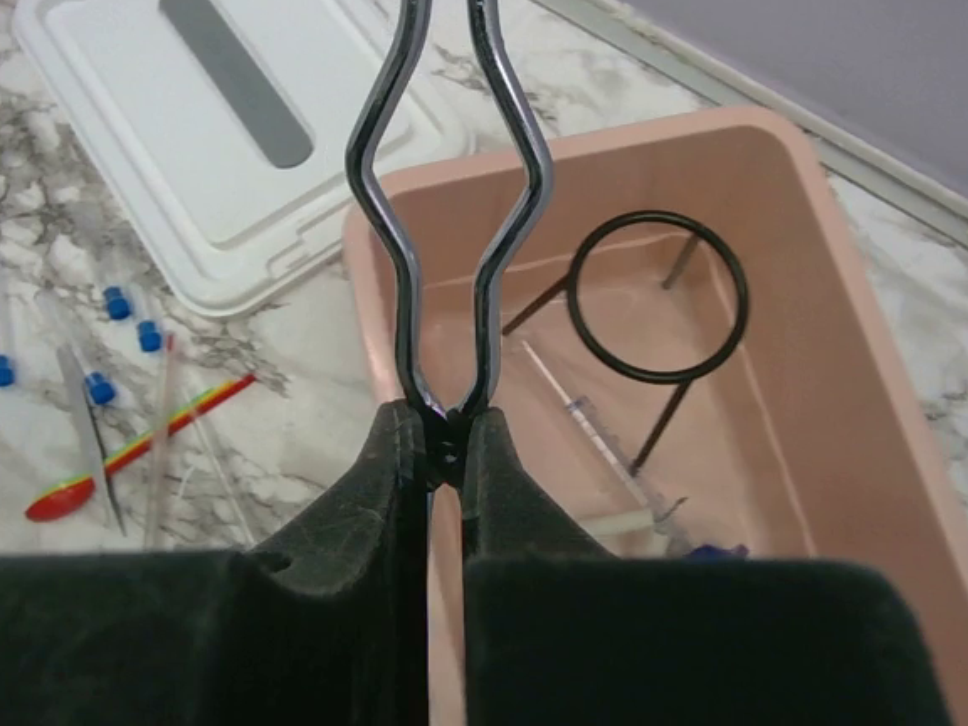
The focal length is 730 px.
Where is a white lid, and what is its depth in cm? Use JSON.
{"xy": [236, 217], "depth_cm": 45.4}
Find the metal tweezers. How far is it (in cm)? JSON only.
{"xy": [447, 422], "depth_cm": 13.1}
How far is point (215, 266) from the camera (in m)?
0.45
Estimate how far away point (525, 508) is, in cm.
9.0
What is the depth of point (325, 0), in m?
0.51
